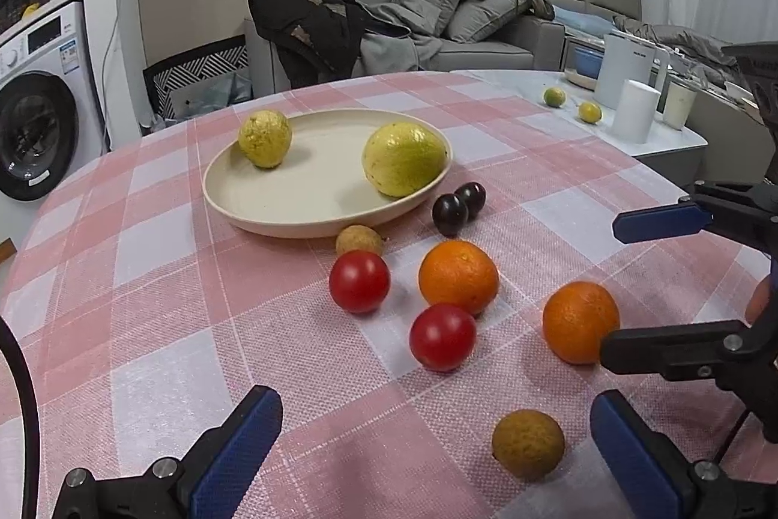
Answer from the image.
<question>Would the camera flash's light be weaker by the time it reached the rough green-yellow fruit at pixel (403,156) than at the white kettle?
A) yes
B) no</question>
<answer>B</answer>
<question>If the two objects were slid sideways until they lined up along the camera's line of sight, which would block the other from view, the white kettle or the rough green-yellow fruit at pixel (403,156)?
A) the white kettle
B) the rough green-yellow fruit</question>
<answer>B</answer>
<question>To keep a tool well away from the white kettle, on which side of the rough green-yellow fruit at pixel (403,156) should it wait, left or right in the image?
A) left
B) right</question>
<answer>A</answer>
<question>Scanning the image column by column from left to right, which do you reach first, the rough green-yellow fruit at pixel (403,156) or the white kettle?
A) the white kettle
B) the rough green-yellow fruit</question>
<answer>B</answer>
